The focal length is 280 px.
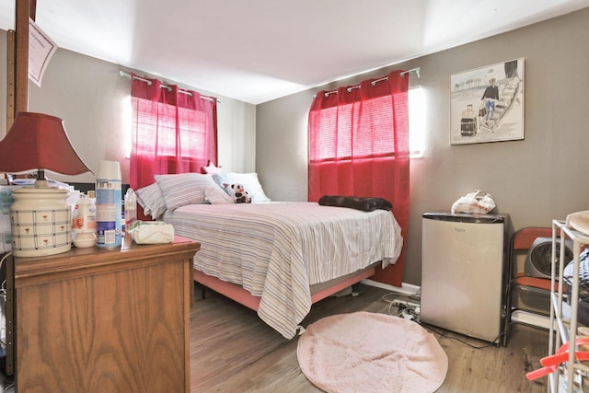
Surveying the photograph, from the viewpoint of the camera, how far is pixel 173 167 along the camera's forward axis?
3285 millimetres

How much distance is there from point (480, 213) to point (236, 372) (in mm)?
2026

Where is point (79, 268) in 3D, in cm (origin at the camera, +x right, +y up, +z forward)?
(-53, -18, 70)

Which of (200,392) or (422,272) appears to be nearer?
(200,392)

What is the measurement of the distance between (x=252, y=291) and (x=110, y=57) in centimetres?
267

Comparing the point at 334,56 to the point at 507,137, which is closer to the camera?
the point at 507,137

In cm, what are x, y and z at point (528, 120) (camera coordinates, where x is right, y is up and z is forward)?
(176, 57, 214)

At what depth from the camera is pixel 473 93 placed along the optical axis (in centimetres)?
237

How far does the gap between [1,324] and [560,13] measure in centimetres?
340

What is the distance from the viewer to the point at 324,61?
110 inches

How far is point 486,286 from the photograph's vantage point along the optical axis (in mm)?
1820

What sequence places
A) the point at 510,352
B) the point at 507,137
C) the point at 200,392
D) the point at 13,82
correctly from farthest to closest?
the point at 507,137, the point at 510,352, the point at 200,392, the point at 13,82

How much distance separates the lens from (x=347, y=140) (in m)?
3.12

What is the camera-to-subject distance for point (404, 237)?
8.98ft

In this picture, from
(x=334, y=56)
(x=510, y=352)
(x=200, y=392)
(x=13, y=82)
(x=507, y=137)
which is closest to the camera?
(x=13, y=82)

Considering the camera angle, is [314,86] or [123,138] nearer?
[123,138]

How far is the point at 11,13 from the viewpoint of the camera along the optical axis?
2.09 metres

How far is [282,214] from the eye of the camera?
1.94m

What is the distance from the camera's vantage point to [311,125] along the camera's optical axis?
3430mm

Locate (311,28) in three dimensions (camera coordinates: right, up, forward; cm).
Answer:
(13, 132, 222)

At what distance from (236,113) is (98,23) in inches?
78.2

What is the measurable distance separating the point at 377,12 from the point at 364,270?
6.72 feet

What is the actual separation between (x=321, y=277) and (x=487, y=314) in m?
1.08
